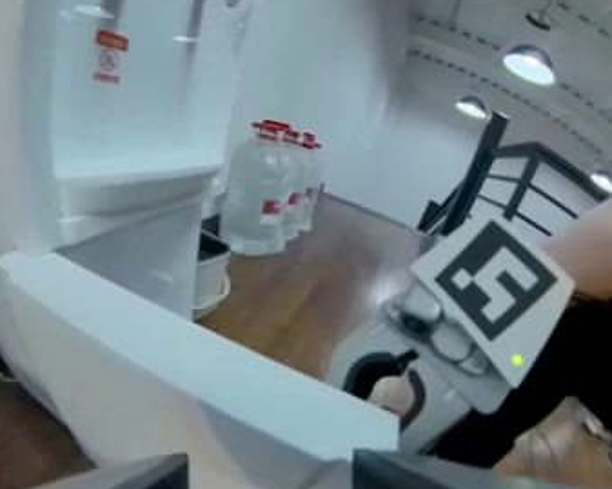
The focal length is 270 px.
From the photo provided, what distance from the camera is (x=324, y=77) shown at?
1694 mm

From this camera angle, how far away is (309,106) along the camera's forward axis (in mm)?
1658

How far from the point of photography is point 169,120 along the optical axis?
283mm

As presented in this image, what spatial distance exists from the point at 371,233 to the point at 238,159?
1334 mm

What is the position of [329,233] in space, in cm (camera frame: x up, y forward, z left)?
(6.8, 172.8, -14.5)

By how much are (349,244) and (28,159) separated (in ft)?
5.275

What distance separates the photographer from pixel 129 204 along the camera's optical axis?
215mm

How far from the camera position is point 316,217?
6.384ft

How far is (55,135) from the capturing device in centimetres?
15.7

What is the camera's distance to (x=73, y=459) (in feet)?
0.784

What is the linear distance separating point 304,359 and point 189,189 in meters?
0.556

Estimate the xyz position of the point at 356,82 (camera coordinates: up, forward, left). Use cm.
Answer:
(138.3, 231.7, -45.5)

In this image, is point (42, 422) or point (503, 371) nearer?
point (503, 371)

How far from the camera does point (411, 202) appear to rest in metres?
4.169

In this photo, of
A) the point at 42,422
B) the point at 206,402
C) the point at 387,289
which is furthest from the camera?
the point at 387,289

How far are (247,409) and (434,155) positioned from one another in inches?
182.66

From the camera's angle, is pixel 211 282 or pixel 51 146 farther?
pixel 211 282
